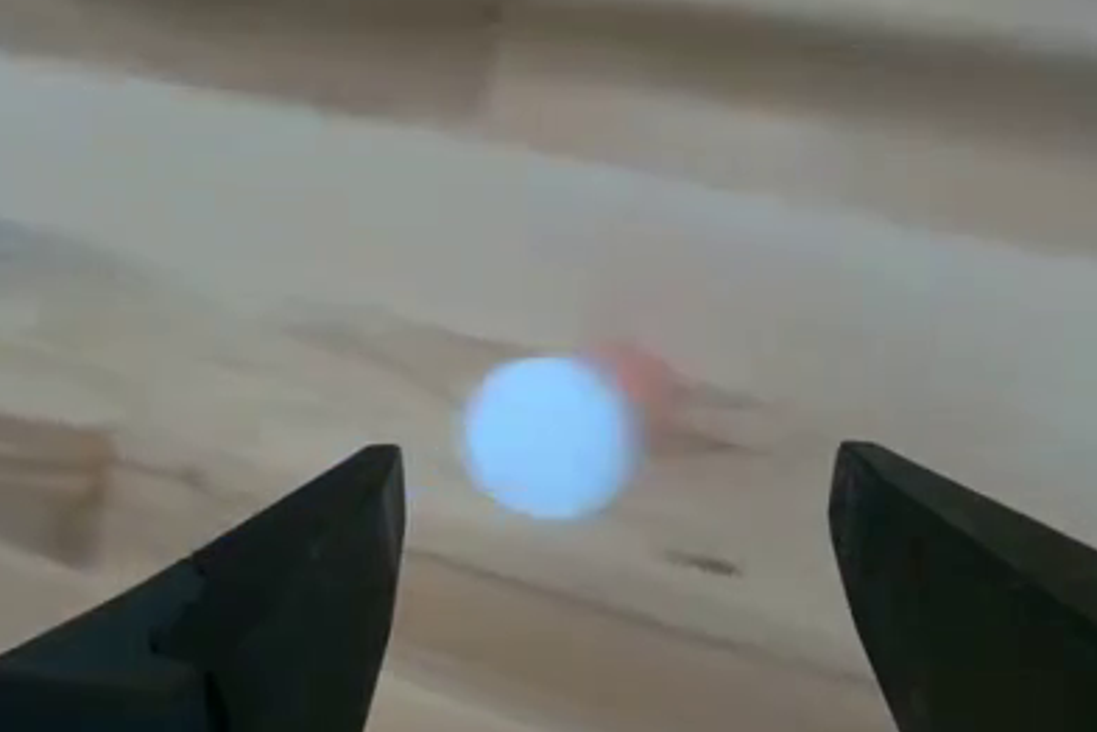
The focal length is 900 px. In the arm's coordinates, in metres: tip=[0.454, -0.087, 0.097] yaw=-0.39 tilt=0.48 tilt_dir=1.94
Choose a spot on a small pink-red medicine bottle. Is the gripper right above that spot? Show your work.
Small pink-red medicine bottle: at (545, 437)
Spot straight below the gripper: (734, 403)
Gap right in the picture ≈ -0.022 m
Gap up in the picture ≈ -0.001 m
Picture right, in the arm's axes = (cos(yaw), sin(yaw)) = (cos(-0.39), sin(-0.39)) = (0.925, -0.380)
Picture up, in the arm's axes = (-sin(yaw), cos(yaw)) = (0.380, 0.925)
Move = gap right × picture right + gap up × picture up = -0.022 × (0.925, -0.380) + (-0.001) × (0.380, 0.925) = (-0.021, 0.007) m
Target = tip + move = (0.454, -0.087) + (-0.021, 0.007) = (0.433, -0.080) m
Distance to move = √((-0.021)² + 0.007²) = 0.022 m
Lined up (within 0.02 m)? 0.022 ≥ 0.02, so no
